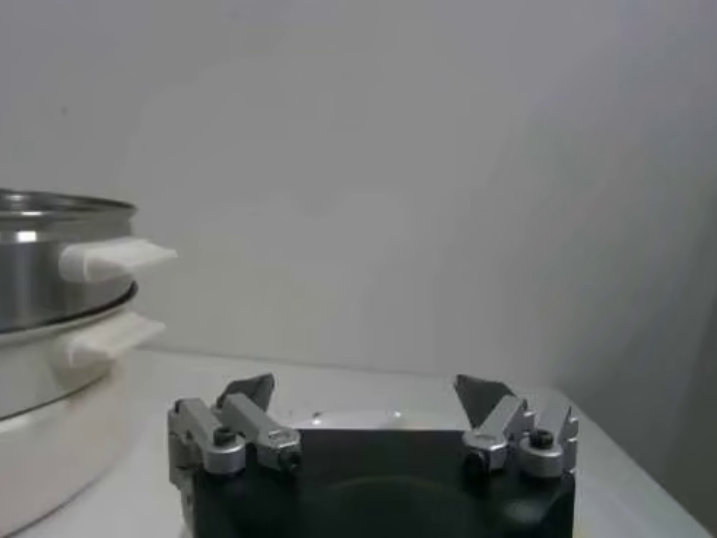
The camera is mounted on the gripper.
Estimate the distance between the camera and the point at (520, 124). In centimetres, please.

62 centimeters

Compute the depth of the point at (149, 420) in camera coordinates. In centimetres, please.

48 centimeters

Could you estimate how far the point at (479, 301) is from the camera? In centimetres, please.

66 centimeters

